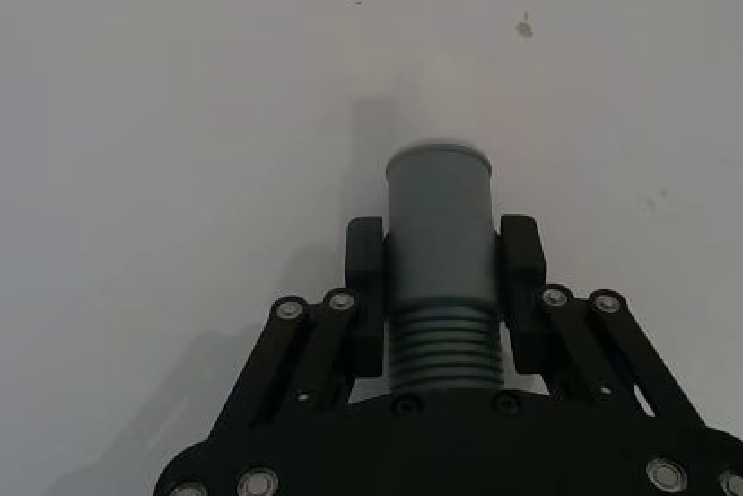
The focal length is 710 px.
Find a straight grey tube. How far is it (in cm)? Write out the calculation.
Location: (444, 284)
Endpoints: (391, 269), (495, 263)
Size in pixels = sqrt((495 - 391)^2 + (269 - 263)^2) = 104 px
Real size ≈ 2.3 cm
Distance from the camera = focal length * real size / size in pixels = 710 * 2.3 / 104 = 15.7 cm
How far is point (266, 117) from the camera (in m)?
0.202
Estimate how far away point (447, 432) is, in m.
0.104
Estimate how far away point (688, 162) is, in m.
0.199
